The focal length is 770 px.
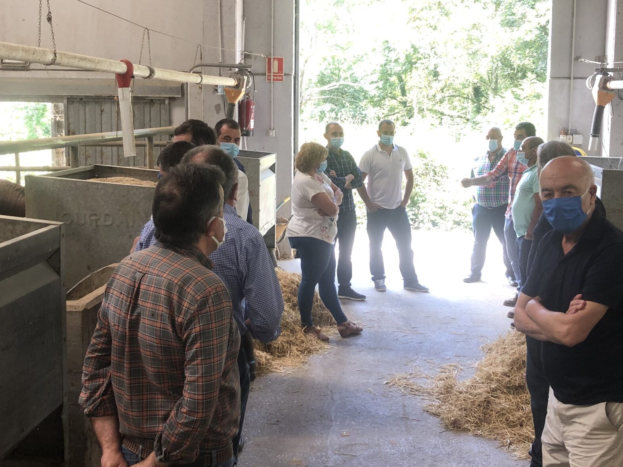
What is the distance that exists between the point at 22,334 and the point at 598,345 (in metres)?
1.94

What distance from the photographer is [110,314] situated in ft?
6.66

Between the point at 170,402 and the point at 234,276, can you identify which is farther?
the point at 234,276

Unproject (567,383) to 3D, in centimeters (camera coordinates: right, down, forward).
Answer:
(86, 51, 259)

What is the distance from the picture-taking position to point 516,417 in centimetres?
448

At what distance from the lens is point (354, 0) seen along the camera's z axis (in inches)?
685

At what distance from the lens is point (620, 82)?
762cm

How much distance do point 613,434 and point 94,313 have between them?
2.20 m

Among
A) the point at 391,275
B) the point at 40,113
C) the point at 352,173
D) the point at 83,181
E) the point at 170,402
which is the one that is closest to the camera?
the point at 170,402

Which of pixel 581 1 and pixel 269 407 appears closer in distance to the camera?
pixel 269 407

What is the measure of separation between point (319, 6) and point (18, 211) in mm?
13300

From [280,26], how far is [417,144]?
8.12 m

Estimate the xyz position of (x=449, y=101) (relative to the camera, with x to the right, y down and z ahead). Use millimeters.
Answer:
(3062, -2925, 16887)

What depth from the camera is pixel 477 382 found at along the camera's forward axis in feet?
16.4

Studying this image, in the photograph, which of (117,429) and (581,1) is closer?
(117,429)

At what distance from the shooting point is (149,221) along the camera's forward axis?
3551mm

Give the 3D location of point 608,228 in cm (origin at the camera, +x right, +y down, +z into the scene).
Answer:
(101, -2, 258)

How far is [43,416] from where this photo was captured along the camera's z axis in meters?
2.90

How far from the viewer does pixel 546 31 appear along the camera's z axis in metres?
16.0

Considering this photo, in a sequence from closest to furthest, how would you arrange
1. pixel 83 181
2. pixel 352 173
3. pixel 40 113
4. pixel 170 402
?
1. pixel 170 402
2. pixel 83 181
3. pixel 352 173
4. pixel 40 113

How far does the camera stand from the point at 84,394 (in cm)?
212

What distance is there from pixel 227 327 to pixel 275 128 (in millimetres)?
7803

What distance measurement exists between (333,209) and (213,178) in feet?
11.9
